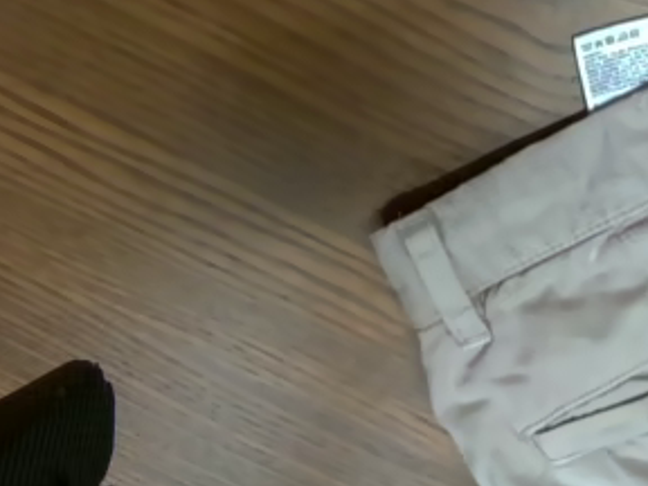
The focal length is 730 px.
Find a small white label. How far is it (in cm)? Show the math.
Position in the image: (628, 59)
Endpoints: (620, 24), (638, 87)
Apparent span = √((638 - 620)² + (87 - 24)²) = 66 px
Real span ≈ 2.3 cm
Depth = focal length × real span / apparent span = 730 × 2.3 / 66 = 25.4 cm
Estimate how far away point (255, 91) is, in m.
0.26
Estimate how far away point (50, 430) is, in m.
0.08
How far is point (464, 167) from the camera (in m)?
0.27
